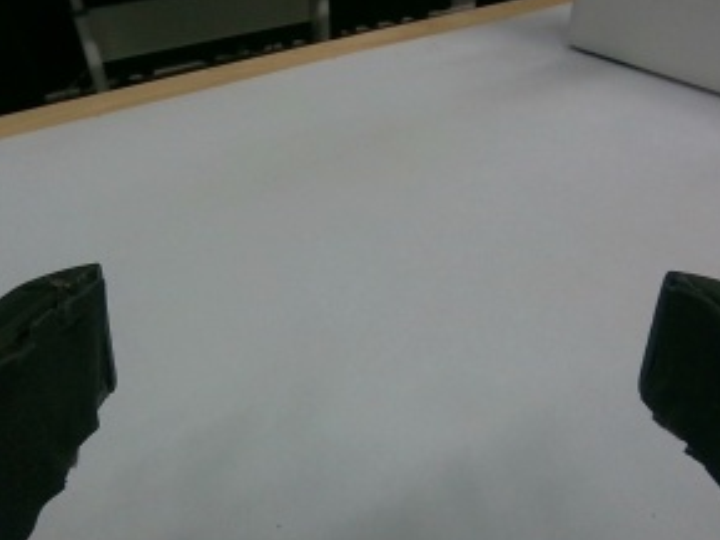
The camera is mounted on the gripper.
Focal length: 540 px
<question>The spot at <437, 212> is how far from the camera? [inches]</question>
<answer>11.2in</answer>
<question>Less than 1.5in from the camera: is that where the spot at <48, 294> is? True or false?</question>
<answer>False</answer>
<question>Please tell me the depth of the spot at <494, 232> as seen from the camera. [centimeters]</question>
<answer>27.0cm</answer>
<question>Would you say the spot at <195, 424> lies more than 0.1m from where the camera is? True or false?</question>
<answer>True</answer>
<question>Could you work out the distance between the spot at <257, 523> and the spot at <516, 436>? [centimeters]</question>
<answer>8.8cm</answer>
